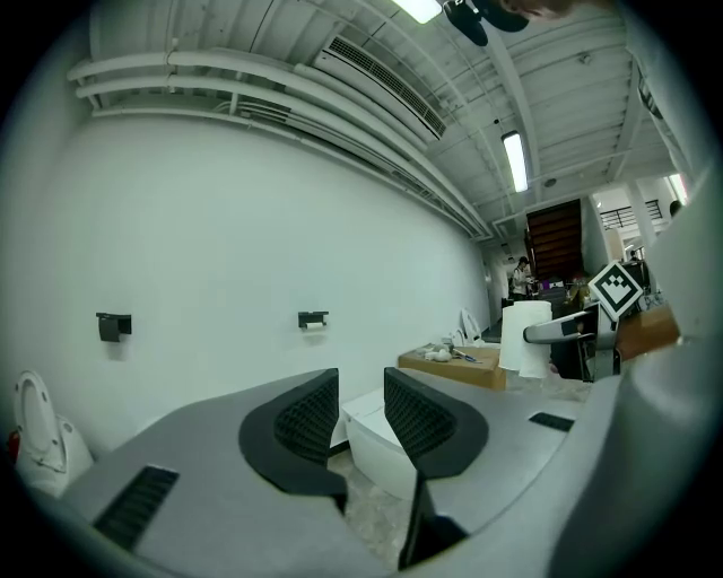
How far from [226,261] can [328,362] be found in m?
0.932

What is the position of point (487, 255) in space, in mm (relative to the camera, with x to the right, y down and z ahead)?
(3707, -934, 4383)

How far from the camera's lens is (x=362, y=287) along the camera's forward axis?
55.18 inches

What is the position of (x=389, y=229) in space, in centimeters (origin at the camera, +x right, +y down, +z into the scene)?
(27.2, -59.8, 171.3)

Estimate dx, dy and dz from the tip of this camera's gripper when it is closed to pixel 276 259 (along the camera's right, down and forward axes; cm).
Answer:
(-56.1, -23.2, 90.1)

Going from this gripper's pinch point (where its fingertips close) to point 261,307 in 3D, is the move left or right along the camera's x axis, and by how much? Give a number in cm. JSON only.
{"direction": "left", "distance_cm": 61.2}

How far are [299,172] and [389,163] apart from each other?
993mm

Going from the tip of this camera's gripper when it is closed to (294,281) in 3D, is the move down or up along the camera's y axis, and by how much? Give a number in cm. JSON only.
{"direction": "up", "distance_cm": 8.8}

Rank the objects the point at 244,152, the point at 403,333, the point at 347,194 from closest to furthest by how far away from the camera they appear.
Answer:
the point at 244,152
the point at 347,194
the point at 403,333

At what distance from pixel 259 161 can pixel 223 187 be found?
1.135 feet

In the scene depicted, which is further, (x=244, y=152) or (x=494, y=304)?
(x=494, y=304)

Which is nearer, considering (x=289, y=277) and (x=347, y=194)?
(x=289, y=277)

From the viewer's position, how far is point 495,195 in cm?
241.0

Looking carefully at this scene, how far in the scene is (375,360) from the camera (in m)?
1.403

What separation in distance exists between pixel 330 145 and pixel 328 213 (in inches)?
31.88

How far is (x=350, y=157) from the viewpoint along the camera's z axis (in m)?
1.502

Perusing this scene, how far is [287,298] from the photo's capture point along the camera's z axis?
1027 millimetres

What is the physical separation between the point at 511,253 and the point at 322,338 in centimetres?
664.6

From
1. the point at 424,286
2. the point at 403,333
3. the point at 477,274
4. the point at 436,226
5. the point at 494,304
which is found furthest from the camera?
the point at 494,304

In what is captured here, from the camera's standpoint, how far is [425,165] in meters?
1.522

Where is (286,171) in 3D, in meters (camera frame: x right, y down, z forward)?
(-0.586, -0.890, 1.093)

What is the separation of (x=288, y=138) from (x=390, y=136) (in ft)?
2.884

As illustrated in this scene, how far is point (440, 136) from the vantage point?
124.0 centimetres

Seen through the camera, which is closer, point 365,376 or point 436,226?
point 365,376

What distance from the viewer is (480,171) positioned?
192.6 centimetres

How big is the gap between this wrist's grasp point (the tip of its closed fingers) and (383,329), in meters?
1.436

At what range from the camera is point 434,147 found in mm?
1658
